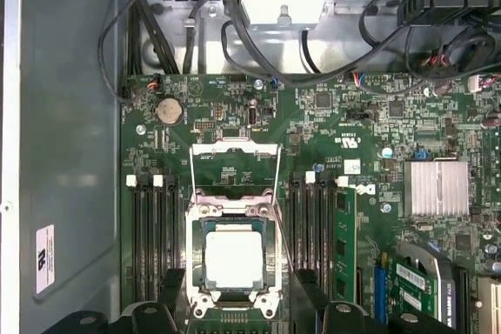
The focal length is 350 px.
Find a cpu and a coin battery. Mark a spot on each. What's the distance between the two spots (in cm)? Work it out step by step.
Cpu: pixel (233, 257), depth ≈ 26.6 cm
Coin battery: pixel (170, 110), depth ≈ 27.2 cm
Gap in the image plane ≈ 12.4 cm
Depth gap = 27.2 - 26.6 = 0.6 cm
Straight-line distance = sqrt(gap in the image plane^2 + depth gap^2) = sqrt(12.4^2 + 0.6^2) = 12.4 cm
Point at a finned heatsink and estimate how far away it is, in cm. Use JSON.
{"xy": [437, 190], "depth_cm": 26.0}
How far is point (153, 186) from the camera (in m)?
0.27
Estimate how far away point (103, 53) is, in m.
0.25
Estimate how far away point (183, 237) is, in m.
0.27
